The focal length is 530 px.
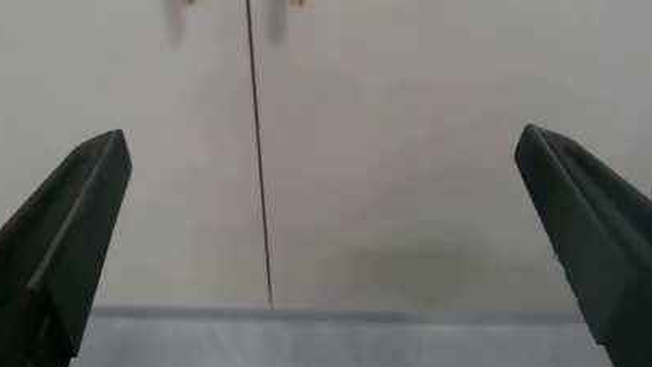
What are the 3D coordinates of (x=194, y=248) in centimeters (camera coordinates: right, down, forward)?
(-15.8, 7.7, 62.3)

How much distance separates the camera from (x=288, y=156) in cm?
51.0

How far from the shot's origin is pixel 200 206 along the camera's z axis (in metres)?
0.564

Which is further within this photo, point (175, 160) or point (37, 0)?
point (175, 160)

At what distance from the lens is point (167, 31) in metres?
0.406

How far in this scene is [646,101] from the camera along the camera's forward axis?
1.566ft

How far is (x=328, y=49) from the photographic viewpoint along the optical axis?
0.424 metres

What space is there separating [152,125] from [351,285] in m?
0.344

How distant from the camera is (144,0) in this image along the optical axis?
1.271ft

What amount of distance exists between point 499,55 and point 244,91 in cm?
21.4

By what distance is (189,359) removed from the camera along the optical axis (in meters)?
0.811

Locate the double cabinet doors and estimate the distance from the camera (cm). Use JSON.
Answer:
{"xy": [255, 63], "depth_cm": 43.1}

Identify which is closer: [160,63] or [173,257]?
[160,63]

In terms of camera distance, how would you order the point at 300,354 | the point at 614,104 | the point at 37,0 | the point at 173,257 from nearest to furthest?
the point at 37,0, the point at 614,104, the point at 173,257, the point at 300,354

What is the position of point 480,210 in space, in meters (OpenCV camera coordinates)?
(0.165, 0.029, 0.584)

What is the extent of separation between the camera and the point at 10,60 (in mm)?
420

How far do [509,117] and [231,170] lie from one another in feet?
0.873

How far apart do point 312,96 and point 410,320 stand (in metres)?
0.528
